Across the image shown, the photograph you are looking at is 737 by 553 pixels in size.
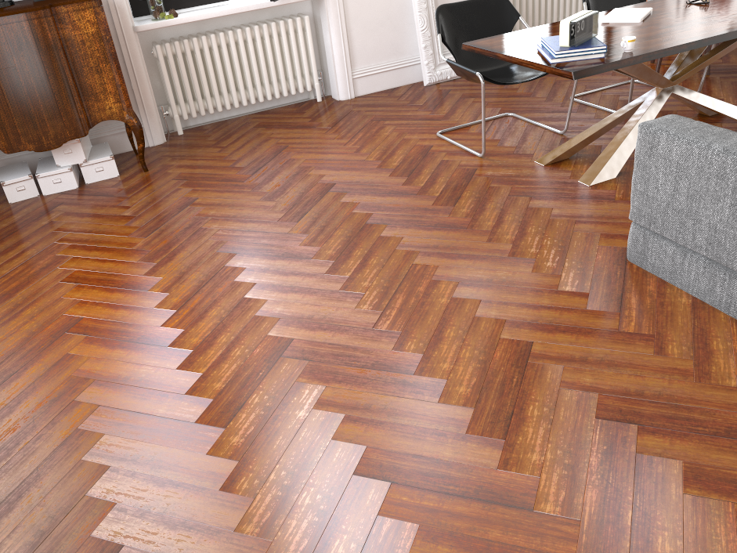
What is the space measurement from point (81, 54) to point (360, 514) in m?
3.79

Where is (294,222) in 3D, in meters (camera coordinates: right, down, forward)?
(-0.42, -0.31, 3.99)

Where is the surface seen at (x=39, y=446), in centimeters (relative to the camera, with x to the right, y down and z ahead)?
(-121, 63, 253)

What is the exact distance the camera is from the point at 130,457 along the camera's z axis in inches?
95.5

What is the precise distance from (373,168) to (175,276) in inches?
63.2

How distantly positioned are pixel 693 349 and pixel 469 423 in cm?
92

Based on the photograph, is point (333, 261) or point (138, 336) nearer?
point (138, 336)

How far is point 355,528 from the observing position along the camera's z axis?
205 centimetres

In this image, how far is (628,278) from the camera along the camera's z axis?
121 inches

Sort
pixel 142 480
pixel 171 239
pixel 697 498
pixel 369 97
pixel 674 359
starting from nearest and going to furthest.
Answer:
1. pixel 697 498
2. pixel 142 480
3. pixel 674 359
4. pixel 171 239
5. pixel 369 97

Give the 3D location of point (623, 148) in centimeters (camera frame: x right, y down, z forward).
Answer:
(149, -74, 406)

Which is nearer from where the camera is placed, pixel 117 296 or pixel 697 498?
pixel 697 498

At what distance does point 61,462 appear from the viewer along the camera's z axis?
2.44 m

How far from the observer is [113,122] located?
214 inches

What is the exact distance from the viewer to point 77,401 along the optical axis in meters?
2.75

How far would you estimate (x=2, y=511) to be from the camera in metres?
2.27

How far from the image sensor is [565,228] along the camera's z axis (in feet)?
11.6

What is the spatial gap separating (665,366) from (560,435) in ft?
1.78

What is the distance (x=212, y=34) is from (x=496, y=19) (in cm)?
228

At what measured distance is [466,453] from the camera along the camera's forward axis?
7.41 ft

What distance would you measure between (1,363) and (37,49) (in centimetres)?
232

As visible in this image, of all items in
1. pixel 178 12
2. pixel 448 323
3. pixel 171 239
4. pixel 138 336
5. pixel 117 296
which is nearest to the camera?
pixel 448 323

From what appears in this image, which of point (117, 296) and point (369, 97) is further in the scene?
point (369, 97)
